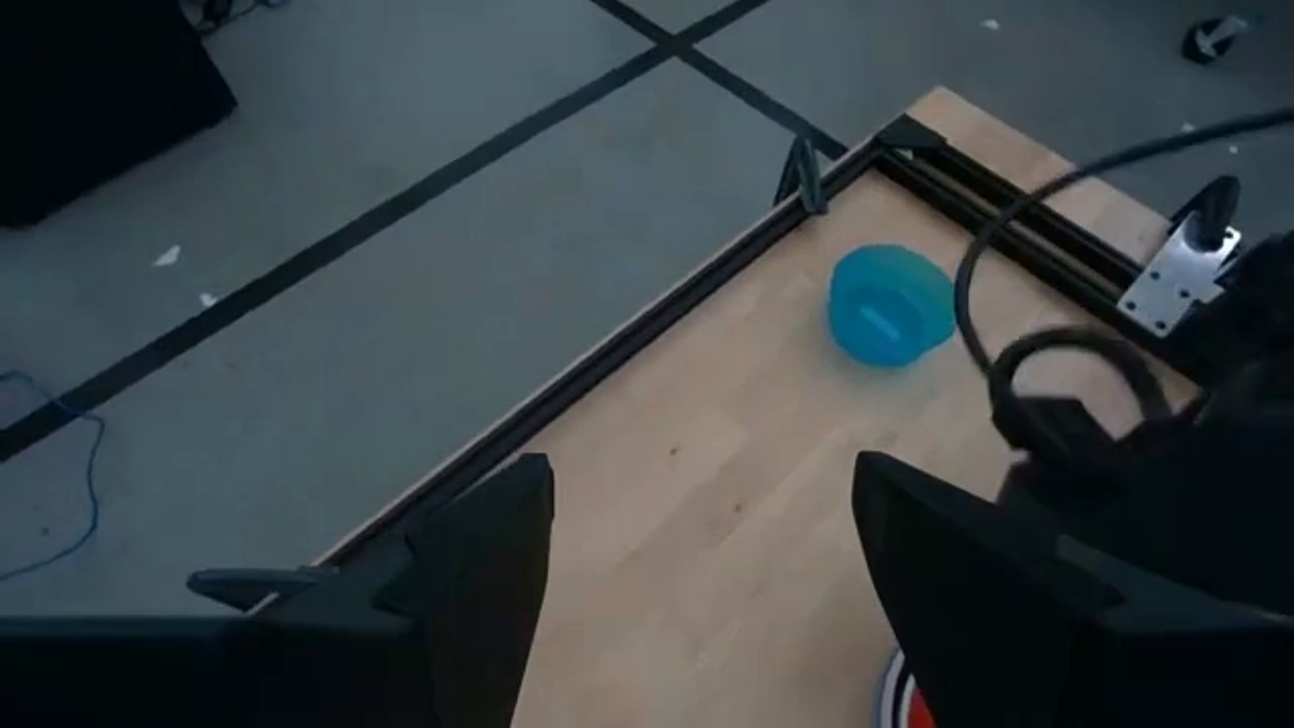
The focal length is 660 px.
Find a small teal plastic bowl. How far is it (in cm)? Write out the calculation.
Location: (892, 306)
Opposite edges: (827, 305), (953, 305)
Span in the image = 953 - 827 = 126 px
Actual span: about 11.6 cm
Depth = focal length * actual span / span in the image = 660 * 11.6 / 126 = 60.8 cm
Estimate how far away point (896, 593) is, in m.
0.093
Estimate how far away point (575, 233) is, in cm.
161.6
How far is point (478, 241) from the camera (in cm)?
158.0
